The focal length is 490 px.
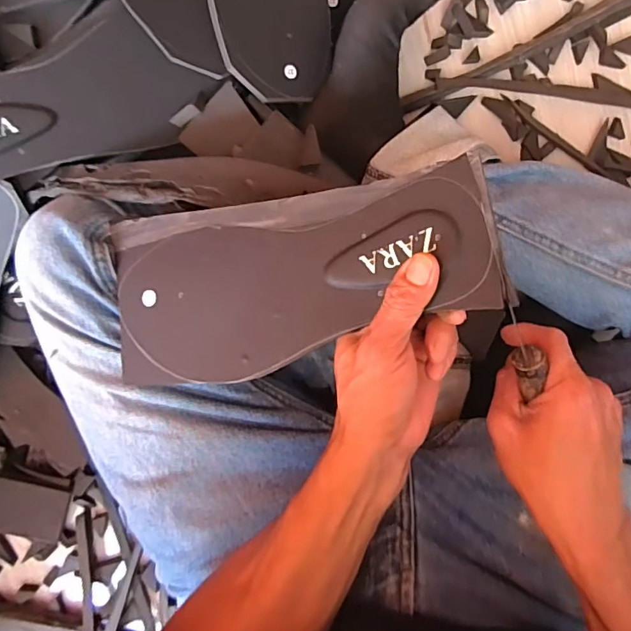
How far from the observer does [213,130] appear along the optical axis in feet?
1.265

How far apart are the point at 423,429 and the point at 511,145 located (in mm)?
308

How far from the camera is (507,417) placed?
0.987ft

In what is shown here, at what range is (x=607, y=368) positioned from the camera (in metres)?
0.371

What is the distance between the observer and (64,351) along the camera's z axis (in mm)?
373

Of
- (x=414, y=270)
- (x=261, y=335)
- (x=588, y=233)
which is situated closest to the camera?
(x=414, y=270)

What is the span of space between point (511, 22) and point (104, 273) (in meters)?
0.429

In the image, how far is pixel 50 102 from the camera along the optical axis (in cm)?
35.7

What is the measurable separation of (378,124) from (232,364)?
22.8 centimetres

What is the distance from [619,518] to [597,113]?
1.210 feet

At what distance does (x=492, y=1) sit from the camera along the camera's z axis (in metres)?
0.423

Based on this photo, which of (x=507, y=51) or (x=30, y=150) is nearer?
(x=30, y=150)

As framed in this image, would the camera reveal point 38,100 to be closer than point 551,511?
No

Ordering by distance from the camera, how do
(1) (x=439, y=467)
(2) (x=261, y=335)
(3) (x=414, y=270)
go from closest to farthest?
(3) (x=414, y=270), (2) (x=261, y=335), (1) (x=439, y=467)

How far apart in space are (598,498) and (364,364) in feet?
0.496

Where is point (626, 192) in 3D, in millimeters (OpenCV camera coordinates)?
(251, -99, 361)

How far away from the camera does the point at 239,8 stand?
35.4 centimetres

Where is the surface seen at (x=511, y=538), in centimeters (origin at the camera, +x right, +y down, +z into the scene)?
(14.9, 16.3, 38.4)

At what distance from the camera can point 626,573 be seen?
275 millimetres

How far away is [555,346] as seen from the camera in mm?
296

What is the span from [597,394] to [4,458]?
510 millimetres

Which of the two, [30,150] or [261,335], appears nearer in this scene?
[261,335]

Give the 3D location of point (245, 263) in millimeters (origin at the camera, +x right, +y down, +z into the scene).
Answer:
(-43, -36, 319)
